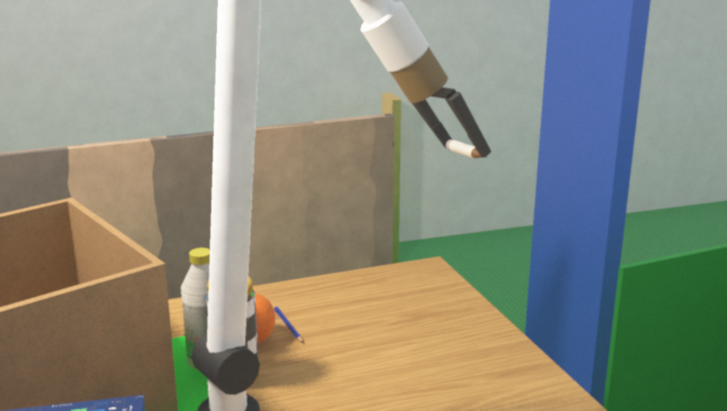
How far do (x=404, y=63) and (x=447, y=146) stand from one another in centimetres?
17.9

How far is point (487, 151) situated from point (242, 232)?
0.372 metres

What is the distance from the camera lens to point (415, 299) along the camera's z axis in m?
1.524

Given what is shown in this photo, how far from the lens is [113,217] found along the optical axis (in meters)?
1.712

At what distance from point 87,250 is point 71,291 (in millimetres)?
268

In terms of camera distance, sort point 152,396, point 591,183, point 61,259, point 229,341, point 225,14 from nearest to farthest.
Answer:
point 225,14 → point 229,341 → point 152,396 → point 61,259 → point 591,183

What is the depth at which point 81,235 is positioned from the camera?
132.6 cm

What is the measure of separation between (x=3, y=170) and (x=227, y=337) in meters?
0.735

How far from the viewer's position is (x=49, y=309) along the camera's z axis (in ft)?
3.445

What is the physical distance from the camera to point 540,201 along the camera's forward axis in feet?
8.504

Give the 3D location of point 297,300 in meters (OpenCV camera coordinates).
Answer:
(-0.112, 0.162, 1.518)

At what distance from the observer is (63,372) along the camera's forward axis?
1085mm

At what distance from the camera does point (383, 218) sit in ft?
6.305

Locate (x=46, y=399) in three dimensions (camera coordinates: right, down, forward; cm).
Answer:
(-38.2, 23.4, 108.2)

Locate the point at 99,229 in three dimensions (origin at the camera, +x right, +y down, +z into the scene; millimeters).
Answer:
(-371, 34, 1261)

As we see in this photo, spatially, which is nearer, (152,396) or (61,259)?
(152,396)

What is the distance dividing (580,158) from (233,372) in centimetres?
149.6

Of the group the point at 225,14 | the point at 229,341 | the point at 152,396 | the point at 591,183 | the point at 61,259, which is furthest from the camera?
the point at 591,183

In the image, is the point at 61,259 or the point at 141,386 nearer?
the point at 141,386

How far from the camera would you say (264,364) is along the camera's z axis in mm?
1329

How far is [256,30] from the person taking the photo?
39.40 inches

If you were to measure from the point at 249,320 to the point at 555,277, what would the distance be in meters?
1.505
